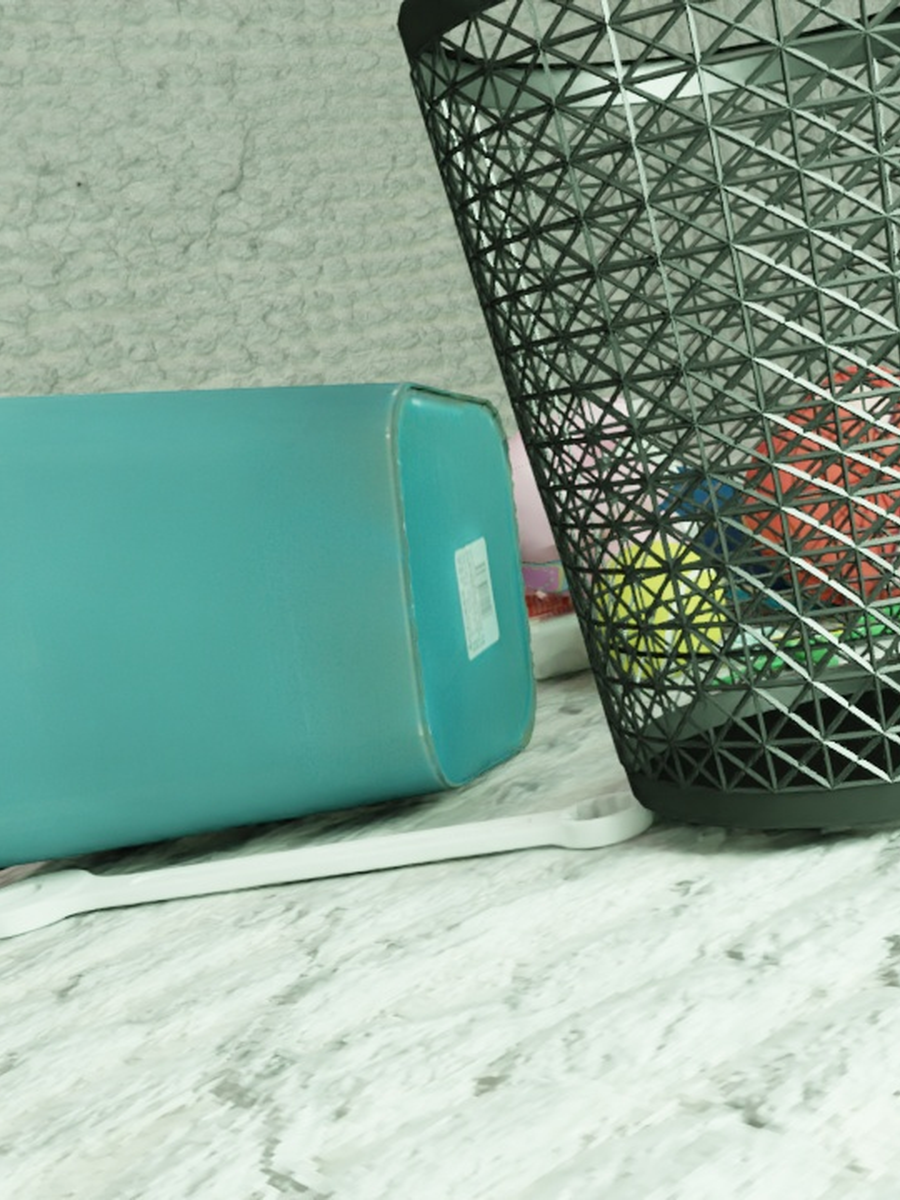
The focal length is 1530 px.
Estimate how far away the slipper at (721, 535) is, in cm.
91.2
